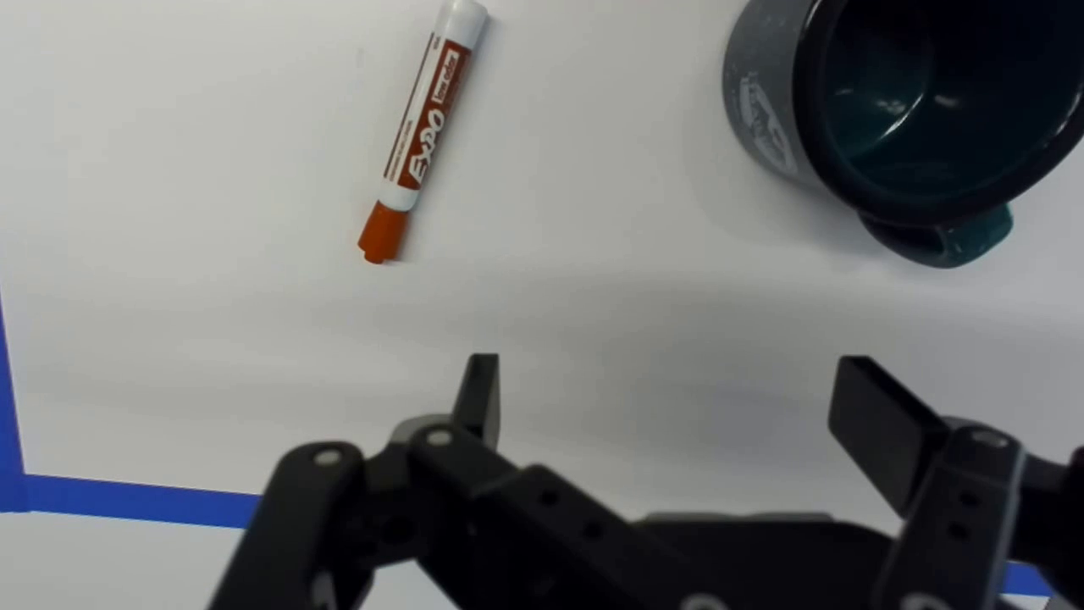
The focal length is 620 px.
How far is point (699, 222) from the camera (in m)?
0.301
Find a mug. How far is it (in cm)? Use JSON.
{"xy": [904, 102], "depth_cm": 27.4}
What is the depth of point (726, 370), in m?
0.330
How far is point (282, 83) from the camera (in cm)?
27.1
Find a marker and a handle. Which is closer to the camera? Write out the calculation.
Marker: pixel (419, 128), depth ≈ 26.9 cm
Handle: pixel (942, 246), depth ≈ 23.2 cm
Comparison: 23.2 < 26.9
Closer to the camera: handle
